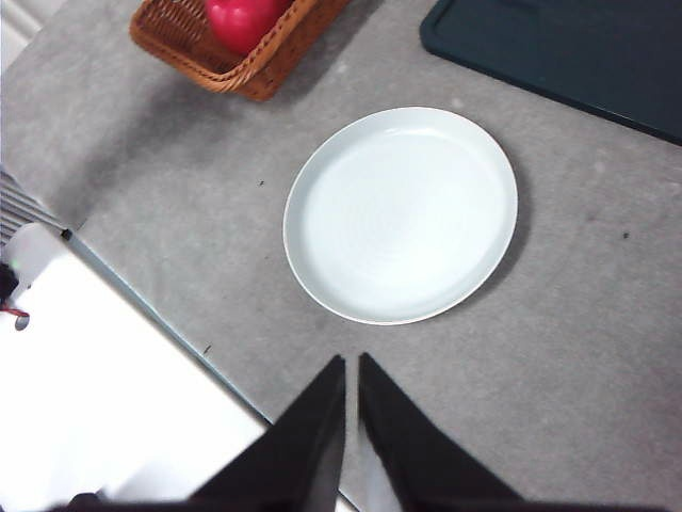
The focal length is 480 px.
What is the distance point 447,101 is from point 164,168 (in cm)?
29.2

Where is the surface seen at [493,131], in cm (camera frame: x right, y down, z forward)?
(11.7, -9.9, 38.9)

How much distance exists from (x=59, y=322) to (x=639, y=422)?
49.4cm

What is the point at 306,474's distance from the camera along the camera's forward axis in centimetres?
7.3

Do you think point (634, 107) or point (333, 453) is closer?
point (333, 453)

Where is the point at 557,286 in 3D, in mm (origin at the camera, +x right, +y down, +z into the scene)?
(143, 22, 331)

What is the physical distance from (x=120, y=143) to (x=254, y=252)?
0.775ft

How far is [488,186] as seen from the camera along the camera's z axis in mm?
368

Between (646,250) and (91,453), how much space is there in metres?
0.457

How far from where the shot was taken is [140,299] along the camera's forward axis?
45.6 centimetres

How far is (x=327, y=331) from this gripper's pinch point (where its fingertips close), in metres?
0.255

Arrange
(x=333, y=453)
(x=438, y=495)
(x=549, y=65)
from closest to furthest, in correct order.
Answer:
(x=438, y=495), (x=333, y=453), (x=549, y=65)

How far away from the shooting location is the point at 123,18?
0.626 meters

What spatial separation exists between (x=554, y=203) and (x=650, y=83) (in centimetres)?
11.4

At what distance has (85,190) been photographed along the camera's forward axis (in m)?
0.529

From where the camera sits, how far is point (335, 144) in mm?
419

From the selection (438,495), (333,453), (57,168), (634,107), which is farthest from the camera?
(57,168)

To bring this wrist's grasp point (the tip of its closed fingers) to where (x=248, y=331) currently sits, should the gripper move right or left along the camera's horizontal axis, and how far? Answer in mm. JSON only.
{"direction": "left", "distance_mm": 85}

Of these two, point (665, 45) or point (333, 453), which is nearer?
point (333, 453)

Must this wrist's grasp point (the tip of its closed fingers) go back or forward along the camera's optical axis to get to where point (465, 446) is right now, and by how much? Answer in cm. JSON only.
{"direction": "forward", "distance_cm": 19.2}

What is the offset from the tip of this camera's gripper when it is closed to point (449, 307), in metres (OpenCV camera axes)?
(0.069, 0.007, 0.212)

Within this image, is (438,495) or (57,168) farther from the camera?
(57,168)

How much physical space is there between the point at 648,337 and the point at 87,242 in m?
0.502

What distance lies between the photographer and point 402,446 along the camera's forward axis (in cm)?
7.9

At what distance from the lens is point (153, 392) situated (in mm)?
408

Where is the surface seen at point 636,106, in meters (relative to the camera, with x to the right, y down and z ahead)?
(0.209, -0.108, 0.350)

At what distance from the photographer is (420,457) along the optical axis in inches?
2.98
